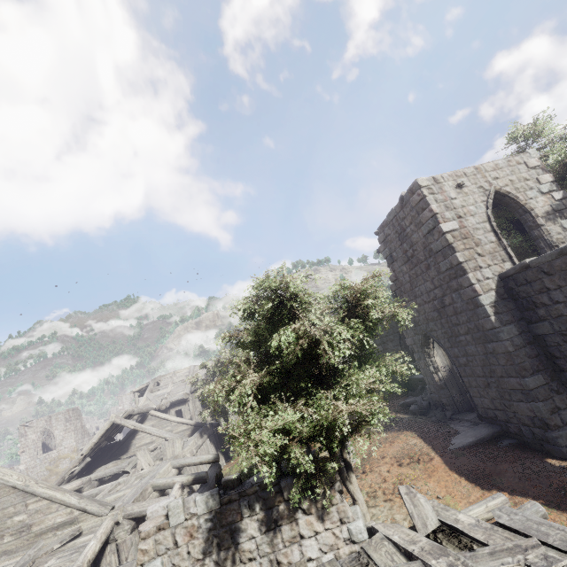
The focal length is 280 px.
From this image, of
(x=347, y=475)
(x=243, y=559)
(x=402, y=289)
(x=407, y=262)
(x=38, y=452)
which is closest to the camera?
(x=243, y=559)

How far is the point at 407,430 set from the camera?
12.3 m

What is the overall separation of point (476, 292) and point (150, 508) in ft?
38.3

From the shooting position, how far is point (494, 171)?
11.8m

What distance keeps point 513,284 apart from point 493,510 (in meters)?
7.62

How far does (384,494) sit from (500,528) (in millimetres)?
5283

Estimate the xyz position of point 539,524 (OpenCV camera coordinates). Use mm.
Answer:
(3810, 3573, 4211)

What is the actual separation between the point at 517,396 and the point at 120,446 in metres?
26.4

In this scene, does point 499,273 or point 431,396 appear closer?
point 499,273

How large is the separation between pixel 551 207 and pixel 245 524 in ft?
50.2

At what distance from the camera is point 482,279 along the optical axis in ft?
33.3

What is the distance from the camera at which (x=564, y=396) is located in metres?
9.09

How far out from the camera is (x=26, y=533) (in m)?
9.73

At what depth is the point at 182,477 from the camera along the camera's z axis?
485 inches

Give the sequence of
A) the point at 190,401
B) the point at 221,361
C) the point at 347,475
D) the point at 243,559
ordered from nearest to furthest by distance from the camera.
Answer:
the point at 243,559
the point at 347,475
the point at 221,361
the point at 190,401

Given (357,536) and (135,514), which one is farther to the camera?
(135,514)

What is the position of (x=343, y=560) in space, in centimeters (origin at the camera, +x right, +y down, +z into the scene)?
(108, 499, 511)

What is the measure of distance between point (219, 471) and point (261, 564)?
856 cm

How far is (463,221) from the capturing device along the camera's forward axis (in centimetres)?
1087

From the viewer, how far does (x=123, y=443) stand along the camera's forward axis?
2280 centimetres

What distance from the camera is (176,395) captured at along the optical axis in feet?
89.9

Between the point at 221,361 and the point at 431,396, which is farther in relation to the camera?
the point at 221,361

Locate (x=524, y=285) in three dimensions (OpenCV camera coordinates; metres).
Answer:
(8.04, 0.07, 9.45)
